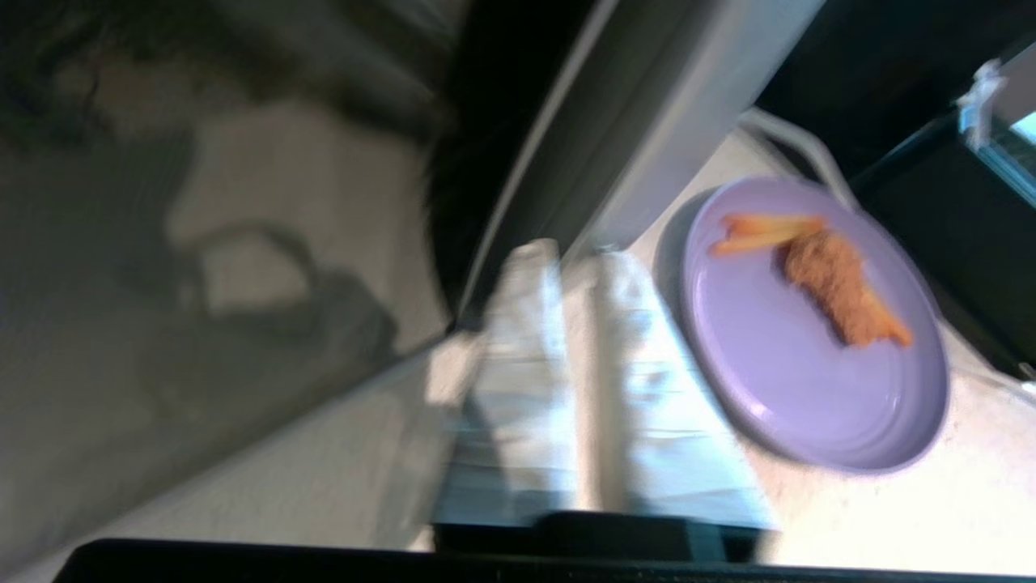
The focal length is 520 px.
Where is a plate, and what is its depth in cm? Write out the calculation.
Position in the image: (839, 406)
Edge pixels: (784, 179), (842, 470)
Span in pixels = sqrt((842 - 784)^2 + (470 - 179)^2) = 297 px
Actual span: about 19.8 cm
Depth = focal length * actual span / span in pixels = 520 * 19.8 / 297 = 34.7 cm
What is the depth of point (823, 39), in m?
0.39
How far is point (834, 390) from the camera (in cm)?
34.1
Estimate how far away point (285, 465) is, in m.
0.23
